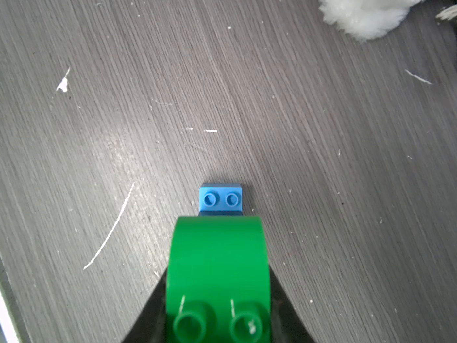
Q: If the two were slid sideways, each keeping its distance from the camera, until they overlapped in the picture, which of the blue brick at column 220, row 199 or the green brick at column 219, row 256 would be partly hidden? Format: JSON
A: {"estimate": "the blue brick"}
Q: In a camera frame with z pointing forward, is the z-offset from the green brick at column 219, row 256 to the blue brick at column 220, row 199 positive or negative? Format: JSON
A: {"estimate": "positive"}
